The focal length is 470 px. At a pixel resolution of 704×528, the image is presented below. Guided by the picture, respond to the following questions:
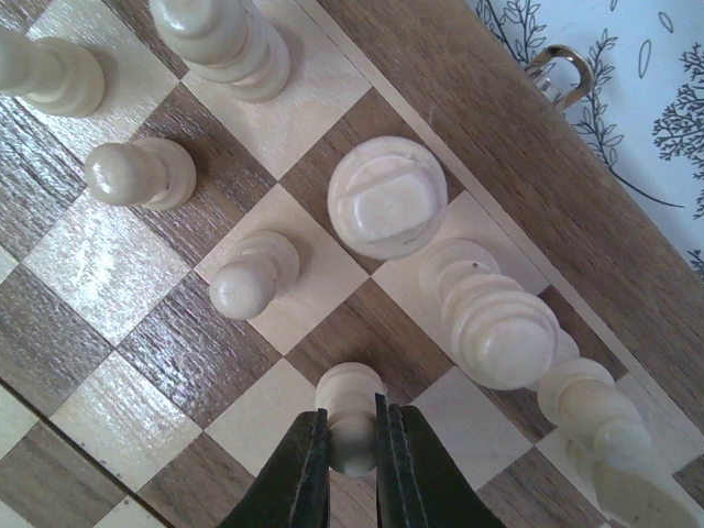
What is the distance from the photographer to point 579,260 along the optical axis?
110 millimetres

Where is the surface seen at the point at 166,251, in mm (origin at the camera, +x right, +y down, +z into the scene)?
(-44, -3, 112)

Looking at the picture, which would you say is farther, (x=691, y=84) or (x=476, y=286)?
(x=691, y=84)

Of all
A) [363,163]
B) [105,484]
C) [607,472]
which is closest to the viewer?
[363,163]

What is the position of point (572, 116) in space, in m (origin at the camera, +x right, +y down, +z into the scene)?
(0.059, -0.040, 0.126)

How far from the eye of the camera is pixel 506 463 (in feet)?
0.398

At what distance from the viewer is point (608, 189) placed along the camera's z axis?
0.106 meters

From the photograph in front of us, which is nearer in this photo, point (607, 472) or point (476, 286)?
point (476, 286)

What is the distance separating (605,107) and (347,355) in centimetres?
9.5

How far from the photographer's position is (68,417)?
0.122m

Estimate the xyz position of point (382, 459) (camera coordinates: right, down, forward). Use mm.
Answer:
(5, 29, 70)

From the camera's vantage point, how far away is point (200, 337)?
116 millimetres

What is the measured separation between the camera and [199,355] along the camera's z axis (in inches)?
4.63

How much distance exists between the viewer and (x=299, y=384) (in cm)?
11.8

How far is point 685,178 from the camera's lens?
0.129 metres

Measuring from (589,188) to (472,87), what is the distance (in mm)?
35

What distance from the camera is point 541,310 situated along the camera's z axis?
0.221ft

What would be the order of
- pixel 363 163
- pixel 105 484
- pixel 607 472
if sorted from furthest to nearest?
pixel 105 484 → pixel 607 472 → pixel 363 163

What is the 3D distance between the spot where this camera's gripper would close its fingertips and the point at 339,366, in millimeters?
21

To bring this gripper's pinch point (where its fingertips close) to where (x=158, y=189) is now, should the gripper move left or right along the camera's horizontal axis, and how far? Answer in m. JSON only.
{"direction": "left", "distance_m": 0.039}

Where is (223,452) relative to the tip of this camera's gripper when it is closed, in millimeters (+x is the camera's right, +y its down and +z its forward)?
(-35, 15, 28)

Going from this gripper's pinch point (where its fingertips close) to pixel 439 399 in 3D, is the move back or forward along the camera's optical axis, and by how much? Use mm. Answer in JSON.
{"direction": "forward", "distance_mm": 23}

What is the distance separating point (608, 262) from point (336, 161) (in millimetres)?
67

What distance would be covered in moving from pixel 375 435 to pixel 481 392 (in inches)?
1.80

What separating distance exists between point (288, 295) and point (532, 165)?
0.064 m

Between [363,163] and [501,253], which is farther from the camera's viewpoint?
[501,253]
